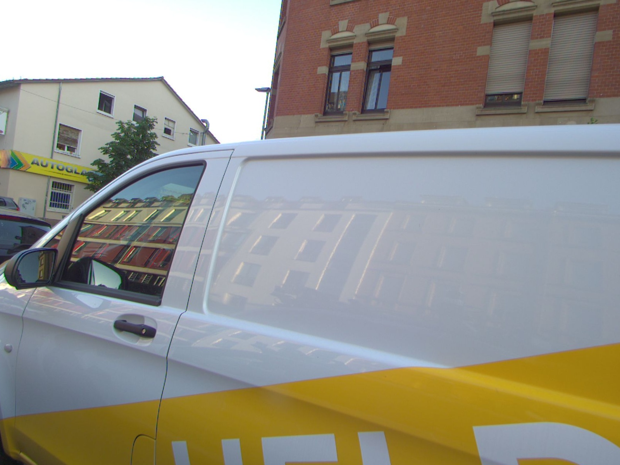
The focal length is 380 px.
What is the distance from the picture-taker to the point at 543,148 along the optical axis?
1.11 metres

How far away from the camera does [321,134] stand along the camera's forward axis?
1.31m

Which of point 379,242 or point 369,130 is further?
point 369,130

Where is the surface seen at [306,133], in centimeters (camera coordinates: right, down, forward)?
(-1, -33, 133)

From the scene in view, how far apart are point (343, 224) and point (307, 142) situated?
0.38 metres

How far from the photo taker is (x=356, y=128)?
3.91 feet

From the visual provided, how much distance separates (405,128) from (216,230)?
79cm

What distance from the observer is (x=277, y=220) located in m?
1.32

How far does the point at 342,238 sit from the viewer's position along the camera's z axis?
1191mm

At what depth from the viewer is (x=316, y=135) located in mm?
1333

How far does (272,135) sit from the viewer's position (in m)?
1.39

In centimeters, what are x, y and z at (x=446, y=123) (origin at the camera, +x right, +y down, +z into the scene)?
(38, -29, 107)

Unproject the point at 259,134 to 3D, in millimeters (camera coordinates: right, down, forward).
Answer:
(-177, -332, 1353)

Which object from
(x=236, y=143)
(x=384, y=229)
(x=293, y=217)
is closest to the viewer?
(x=384, y=229)

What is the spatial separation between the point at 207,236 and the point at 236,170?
0.30 metres

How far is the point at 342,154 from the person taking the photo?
1289mm

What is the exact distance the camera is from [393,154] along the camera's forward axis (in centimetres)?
119

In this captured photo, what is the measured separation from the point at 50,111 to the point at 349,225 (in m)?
28.4

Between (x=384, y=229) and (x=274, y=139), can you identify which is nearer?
(x=384, y=229)

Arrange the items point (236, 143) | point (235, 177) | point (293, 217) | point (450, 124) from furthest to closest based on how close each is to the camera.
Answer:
point (235, 177) > point (236, 143) > point (293, 217) > point (450, 124)

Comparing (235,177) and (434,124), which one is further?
(235,177)

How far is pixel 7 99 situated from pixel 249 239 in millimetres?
28784

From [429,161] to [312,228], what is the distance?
42 centimetres
